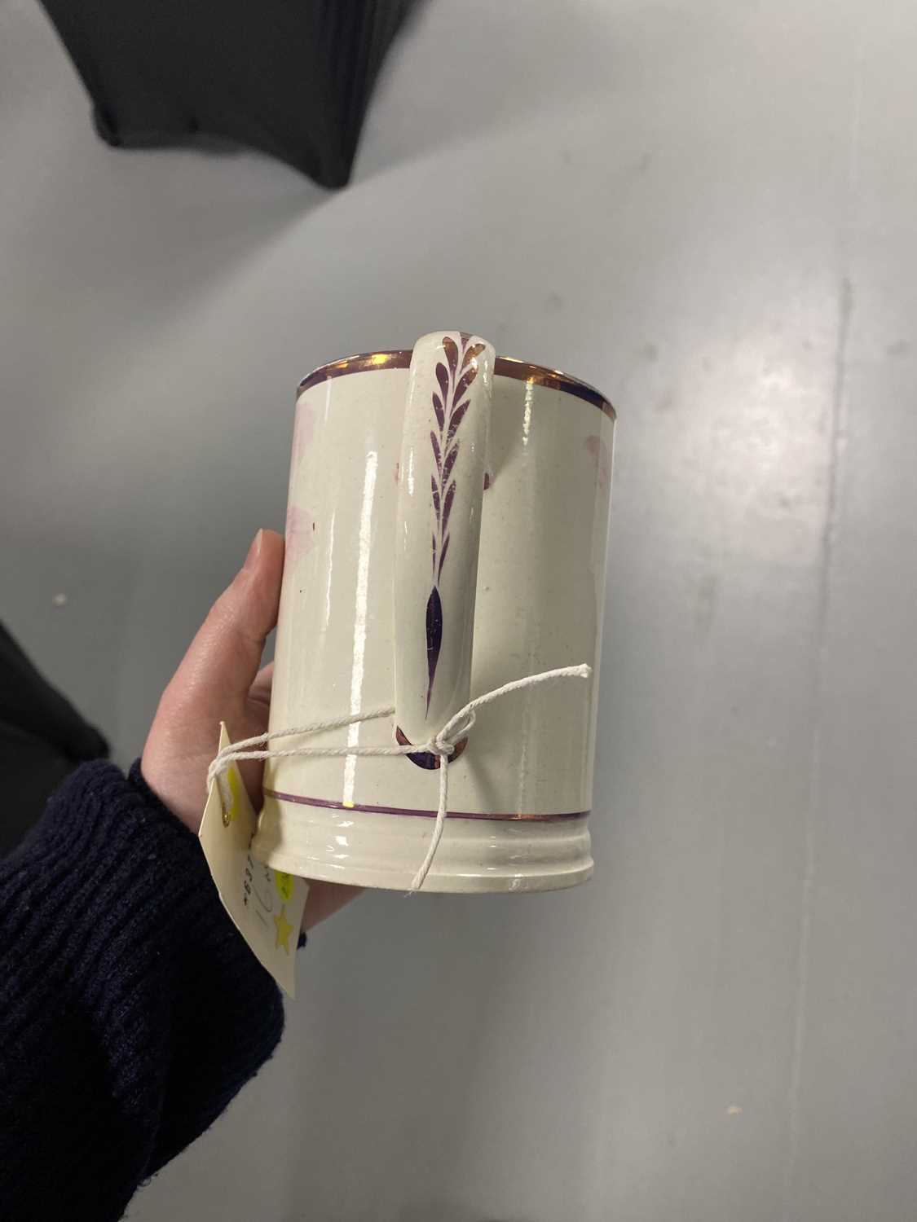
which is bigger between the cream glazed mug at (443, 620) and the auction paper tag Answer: cream glazed mug
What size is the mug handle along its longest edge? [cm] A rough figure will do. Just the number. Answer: 9
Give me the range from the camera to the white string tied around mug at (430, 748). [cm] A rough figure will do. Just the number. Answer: 25
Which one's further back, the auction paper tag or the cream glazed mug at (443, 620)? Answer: auction paper tag
